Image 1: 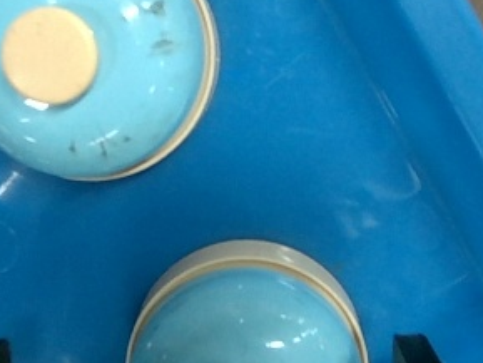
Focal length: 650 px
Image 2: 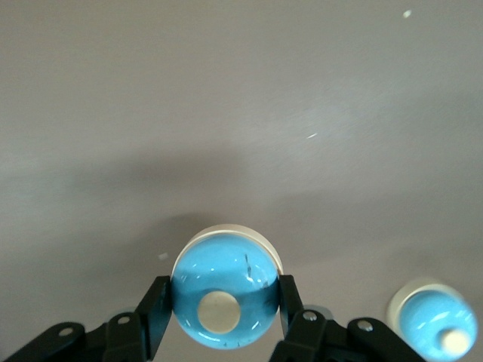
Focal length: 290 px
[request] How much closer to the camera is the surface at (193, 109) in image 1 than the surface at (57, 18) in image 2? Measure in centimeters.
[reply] 8.4 cm
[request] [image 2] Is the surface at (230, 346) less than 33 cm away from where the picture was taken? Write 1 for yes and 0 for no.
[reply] 1
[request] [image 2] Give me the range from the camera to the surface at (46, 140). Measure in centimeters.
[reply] 24.6 cm
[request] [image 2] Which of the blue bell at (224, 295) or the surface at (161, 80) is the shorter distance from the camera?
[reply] The blue bell at (224, 295)
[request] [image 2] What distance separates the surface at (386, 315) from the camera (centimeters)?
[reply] 26.3 cm
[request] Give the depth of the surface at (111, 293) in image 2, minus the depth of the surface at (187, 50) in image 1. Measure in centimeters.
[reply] 11.6 cm
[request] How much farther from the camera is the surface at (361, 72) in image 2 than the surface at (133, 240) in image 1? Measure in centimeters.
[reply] 6.3 cm
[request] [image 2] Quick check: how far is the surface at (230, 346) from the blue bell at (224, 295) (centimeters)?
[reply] 2.9 cm
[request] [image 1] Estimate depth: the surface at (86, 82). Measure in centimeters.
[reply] 13.2 cm
